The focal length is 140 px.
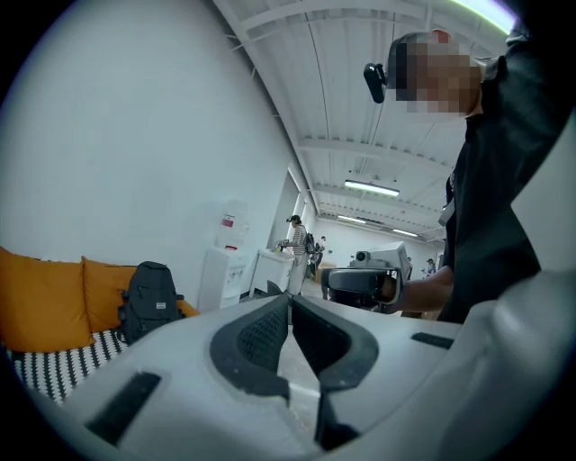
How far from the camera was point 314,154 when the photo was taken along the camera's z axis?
2.481 metres

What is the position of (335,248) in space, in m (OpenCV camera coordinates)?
(1.773, 0.721, 4.795)

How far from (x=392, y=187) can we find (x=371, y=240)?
2405 millimetres

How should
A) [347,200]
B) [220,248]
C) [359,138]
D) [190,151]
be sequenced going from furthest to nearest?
1. [347,200]
2. [359,138]
3. [220,248]
4. [190,151]

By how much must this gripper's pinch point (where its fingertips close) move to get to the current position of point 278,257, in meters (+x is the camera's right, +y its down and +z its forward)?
(-0.133, 0.373, 1.879)

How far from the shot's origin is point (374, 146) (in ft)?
5.599

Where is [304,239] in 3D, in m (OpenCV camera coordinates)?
(0.315, 0.189, 2.391)

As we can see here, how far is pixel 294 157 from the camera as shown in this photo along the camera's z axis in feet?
8.654

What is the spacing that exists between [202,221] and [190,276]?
0.501 meters

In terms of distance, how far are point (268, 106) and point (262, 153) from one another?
2.189 feet

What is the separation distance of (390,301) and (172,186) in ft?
3.906

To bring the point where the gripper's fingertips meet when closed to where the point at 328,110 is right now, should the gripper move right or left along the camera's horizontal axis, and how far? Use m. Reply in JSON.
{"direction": "right", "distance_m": 0.534}

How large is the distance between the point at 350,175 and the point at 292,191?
143.7 centimetres

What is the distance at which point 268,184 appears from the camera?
6.388 feet

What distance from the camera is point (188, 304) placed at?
0.675 meters

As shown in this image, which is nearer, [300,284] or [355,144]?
[355,144]

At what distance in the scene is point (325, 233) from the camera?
499.7 cm

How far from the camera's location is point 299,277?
233.1 centimetres

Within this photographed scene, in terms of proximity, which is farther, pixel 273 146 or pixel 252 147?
pixel 273 146

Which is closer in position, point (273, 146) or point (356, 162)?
point (273, 146)

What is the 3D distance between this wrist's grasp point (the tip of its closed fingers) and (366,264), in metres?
0.179

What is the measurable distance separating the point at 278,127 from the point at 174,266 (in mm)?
2199

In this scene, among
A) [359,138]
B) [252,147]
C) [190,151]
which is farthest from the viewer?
[359,138]

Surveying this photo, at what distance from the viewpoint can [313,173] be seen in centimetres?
326.4

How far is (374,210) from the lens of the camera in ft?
13.561

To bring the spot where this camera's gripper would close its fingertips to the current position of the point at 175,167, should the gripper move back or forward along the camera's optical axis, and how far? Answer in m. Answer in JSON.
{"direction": "forward", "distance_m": 0.621}

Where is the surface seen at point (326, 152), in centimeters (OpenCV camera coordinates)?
(74.7, -146.3, 232.9)
